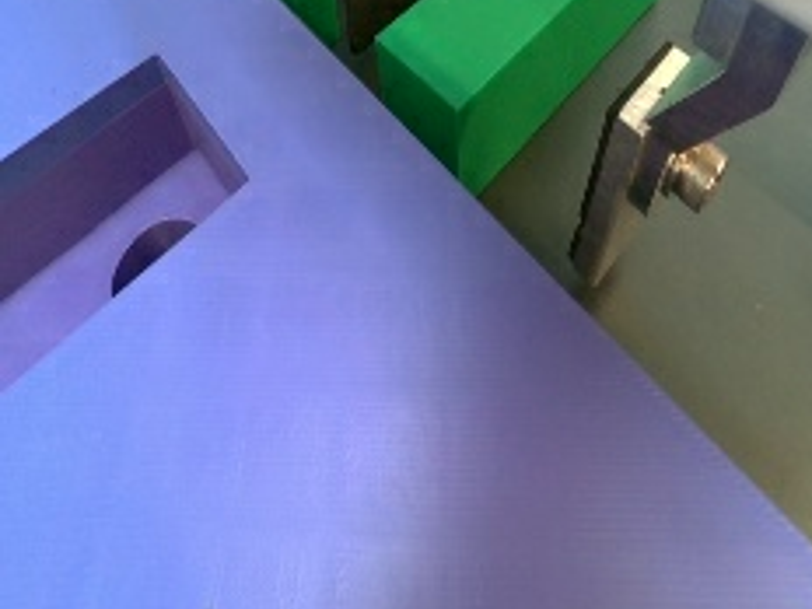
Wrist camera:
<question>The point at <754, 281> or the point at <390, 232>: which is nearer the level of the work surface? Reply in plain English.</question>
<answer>The point at <754, 281> is lower.</answer>
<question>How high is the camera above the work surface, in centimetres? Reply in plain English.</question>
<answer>It's 11.9 centimetres up.</answer>
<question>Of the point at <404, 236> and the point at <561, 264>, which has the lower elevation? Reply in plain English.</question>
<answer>It's the point at <561, 264>.</answer>
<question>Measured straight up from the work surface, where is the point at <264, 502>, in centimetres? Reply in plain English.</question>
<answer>It's 5.3 centimetres up.</answer>
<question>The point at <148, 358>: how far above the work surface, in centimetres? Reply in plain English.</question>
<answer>It's 5.3 centimetres up.</answer>
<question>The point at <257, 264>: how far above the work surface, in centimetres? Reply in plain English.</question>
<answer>Its height is 5.4 centimetres.</answer>
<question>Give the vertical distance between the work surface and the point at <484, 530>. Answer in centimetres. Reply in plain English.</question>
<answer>Its height is 5.4 centimetres.</answer>
